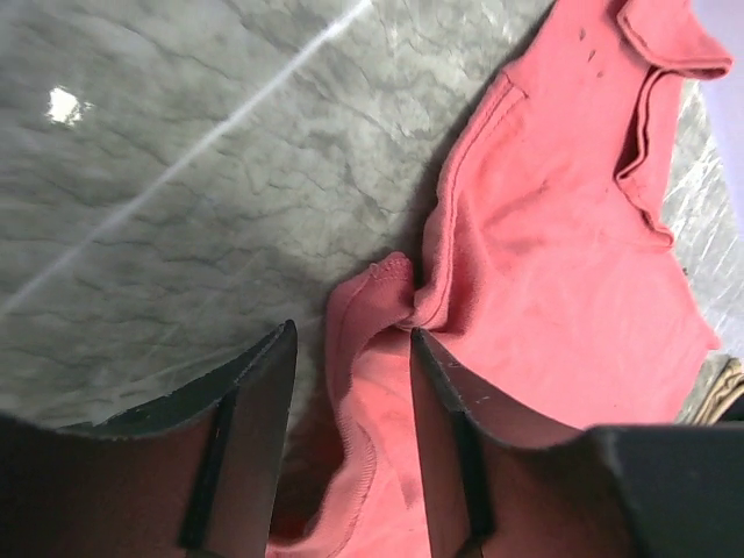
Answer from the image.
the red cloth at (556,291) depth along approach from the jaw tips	8.6 cm.
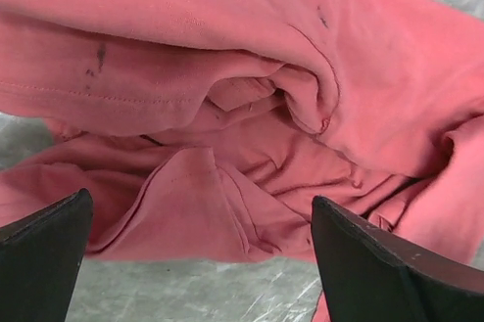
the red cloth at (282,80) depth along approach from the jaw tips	7.4 cm.
